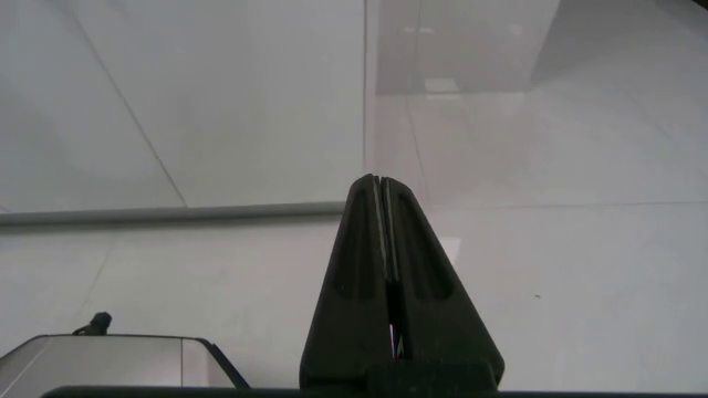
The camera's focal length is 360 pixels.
For this image, determine the depth of the spot at (509, 32). [cm]
around 116.4 centimeters
Which is farther away in this picture, the spot at (219, 27) or the spot at (595, 85)?
the spot at (595, 85)
Which is the more distant of the spot at (680, 112) and the spot at (320, 200)?
the spot at (680, 112)
Guess how far the spot at (539, 368) is from the lens. [cm]
around 68.7 centimeters
How much is the distance from the spot at (539, 368) to the spot at (680, 112) (cm)?
around 107.2 centimeters
The spot at (595, 85) is how far from the spot at (509, 32) (cm)?
around 40.5 centimeters
Let me check the distance from the spot at (562, 94) to the spot at (219, 27). [cm]
around 118.2 centimeters
